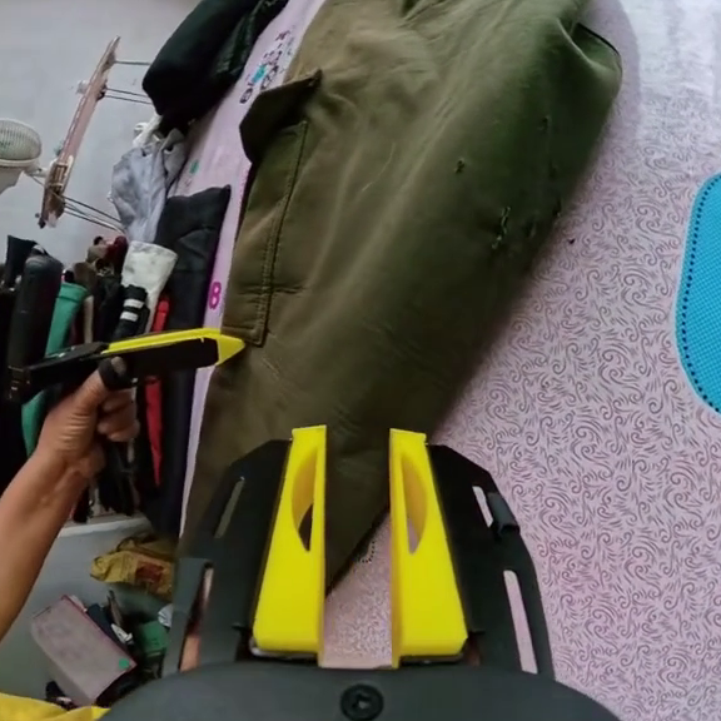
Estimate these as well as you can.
If I'm looking through this camera, how far away is the point at (580, 346) in millimeters? Reply in plain English.
It's 177 mm away.

For my depth test, please say which of the point at (188, 159) and the point at (570, 286) is the farther object. Reply in plain English.
It's the point at (188, 159).

distance camera the point at (623, 333)
In millimeters, please. Reply in plain English.
Its depth is about 161 mm.

what's the gap in depth from the point at (255, 560) to the point at (169, 282)
In millimeters, please. Reply in plain English.
About 550 mm further away.

distance from camera to the point at (632, 240) in millimeters? Reply in plain English.
About 161 mm.

